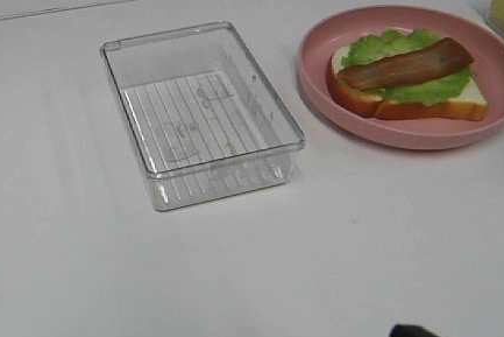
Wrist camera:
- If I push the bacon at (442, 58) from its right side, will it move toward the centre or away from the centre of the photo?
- Toward the centre
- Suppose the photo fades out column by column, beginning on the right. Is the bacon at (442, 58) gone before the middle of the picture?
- Yes
